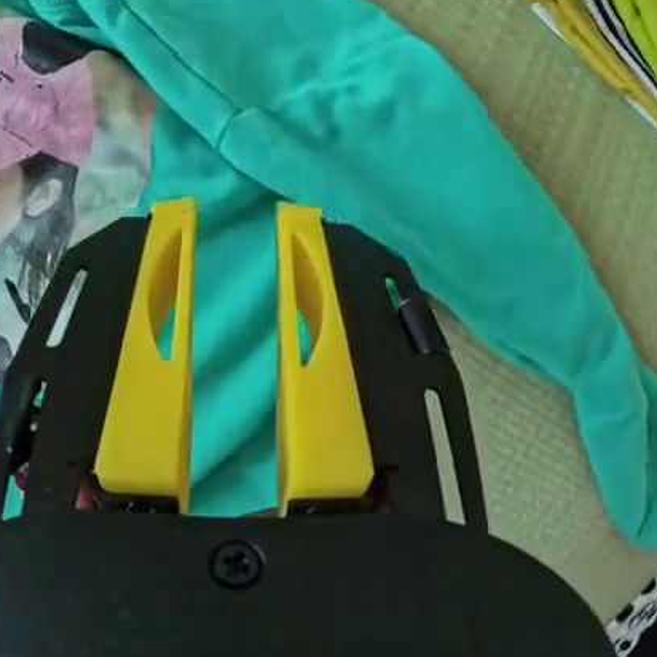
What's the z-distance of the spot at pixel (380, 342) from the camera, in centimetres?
8.7 centimetres or so.
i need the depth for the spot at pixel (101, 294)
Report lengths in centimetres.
It's 8.2 centimetres away.
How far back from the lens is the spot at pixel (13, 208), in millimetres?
Somewhere near 214 millimetres.
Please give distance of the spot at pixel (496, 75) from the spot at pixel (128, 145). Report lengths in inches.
Around 9.7 inches, point to point.
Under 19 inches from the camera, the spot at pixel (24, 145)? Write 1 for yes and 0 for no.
1
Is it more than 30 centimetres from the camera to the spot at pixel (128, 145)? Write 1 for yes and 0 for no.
0
